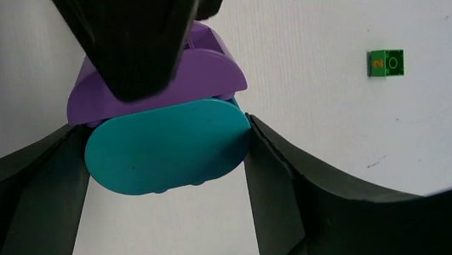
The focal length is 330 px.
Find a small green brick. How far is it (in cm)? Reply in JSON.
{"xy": [385, 62], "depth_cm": 39.0}
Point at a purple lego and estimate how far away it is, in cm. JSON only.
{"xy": [207, 73], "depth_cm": 11.1}
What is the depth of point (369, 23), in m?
0.409
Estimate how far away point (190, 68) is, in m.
0.109
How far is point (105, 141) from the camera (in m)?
0.119
